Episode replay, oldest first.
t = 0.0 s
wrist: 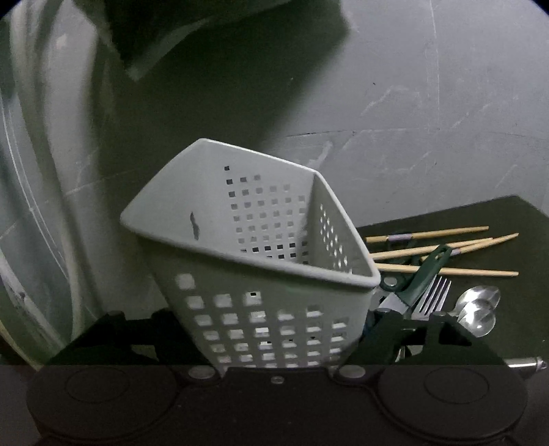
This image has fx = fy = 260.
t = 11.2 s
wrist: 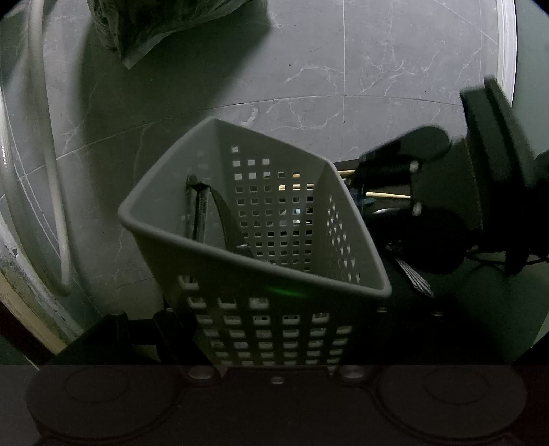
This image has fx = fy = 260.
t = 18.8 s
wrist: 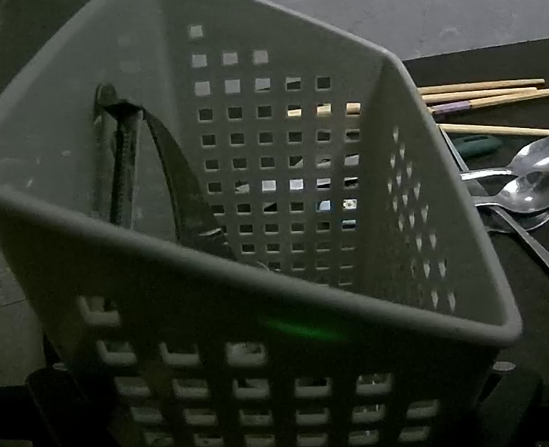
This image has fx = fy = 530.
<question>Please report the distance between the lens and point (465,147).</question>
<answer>approx. 35.9 cm</answer>
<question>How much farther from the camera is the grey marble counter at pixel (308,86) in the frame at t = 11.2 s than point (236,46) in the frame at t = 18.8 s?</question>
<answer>24.5 cm</answer>
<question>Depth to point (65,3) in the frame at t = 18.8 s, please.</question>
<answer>approx. 35.4 cm</answer>
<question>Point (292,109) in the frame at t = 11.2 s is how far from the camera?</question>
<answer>approx. 41.3 cm</answer>
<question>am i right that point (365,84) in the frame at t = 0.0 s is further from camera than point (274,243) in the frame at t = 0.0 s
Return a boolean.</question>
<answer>true</answer>
